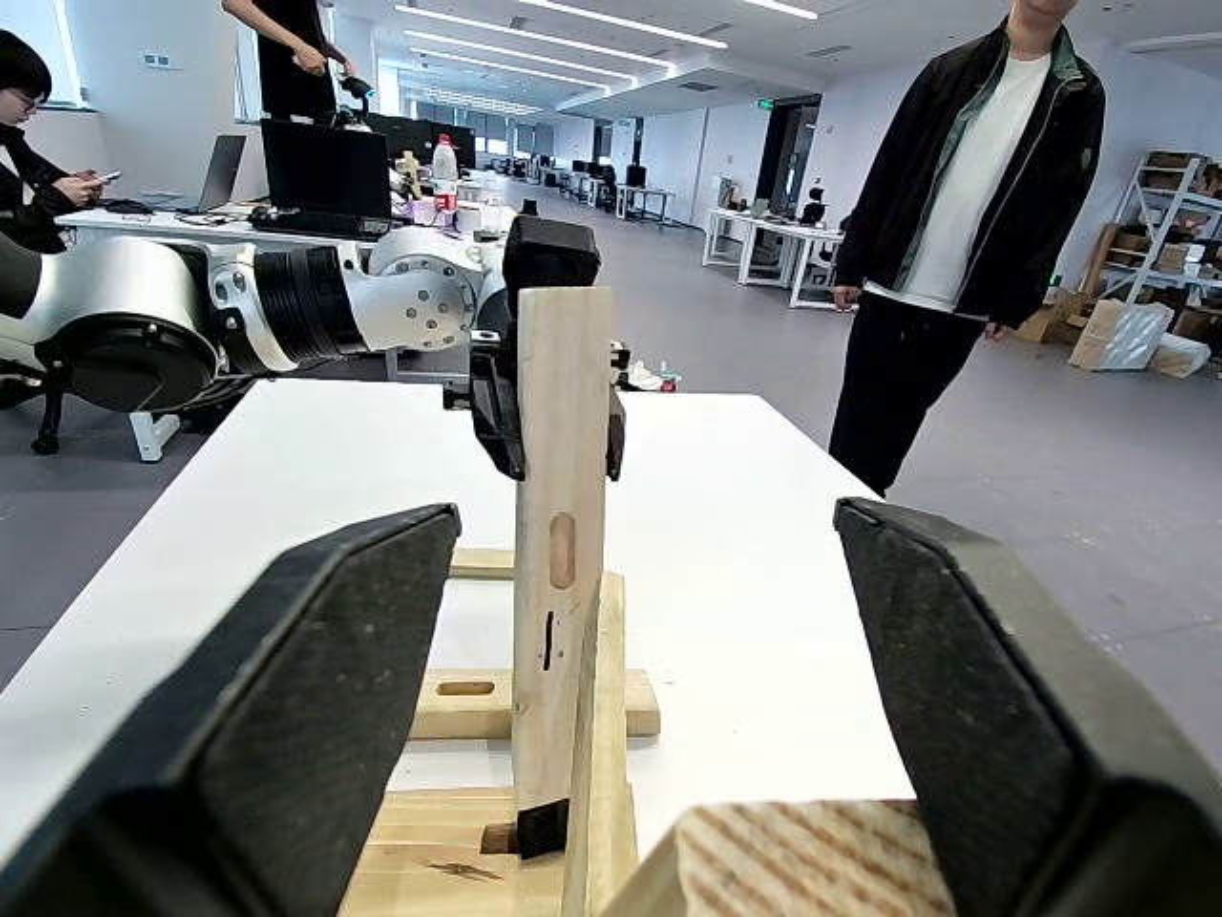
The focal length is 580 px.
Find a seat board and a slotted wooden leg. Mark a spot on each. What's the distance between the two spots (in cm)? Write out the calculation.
Seat board: at (468, 841), depth ≈ 25.3 cm
Slotted wooden leg: at (564, 575), depth ≈ 24.5 cm
Difference across the image ≈ 12.4 cm
Depth difference = 25.3 - 24.5 = 0.8 cm
Straight-line distance = √(difference across the image² + depth difference²) = √(12.4² + 0.8²) = 12.4 cm
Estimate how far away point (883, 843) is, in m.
0.07
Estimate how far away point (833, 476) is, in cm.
67.2
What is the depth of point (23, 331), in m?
0.26
